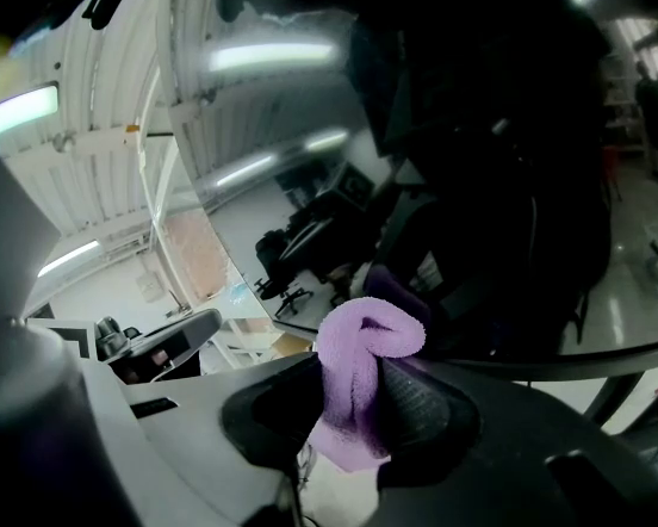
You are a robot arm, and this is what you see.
- Using depth, how far is point 247,303 from point 346,364 in cm? Leave out the unit.
= 31.6
- What's the camera depth reading for point 247,303 in cm? Leave out the unit.
= 35.4
- Estimate, in the real 3D scene, the distance from point 281,351 to point 365,310. Give it in cm. Leave out the unit.
= 51.9
- Please report the distance between the lens and point 346,364. Give it in cm. Leave out the unit.
= 9.3
- Tell me: point 355,382 or point 281,351, which is nearer the camera?
= point 355,382
- What's the depth to point 413,338 in cm? Leave out the unit.
= 9.1
- Distance of point 389,316 from the lens in cm? Leave out the unit.
= 9.3
- For this image, determine the depth of point 365,310. Give it in cm. Leave out the unit.
= 9.5
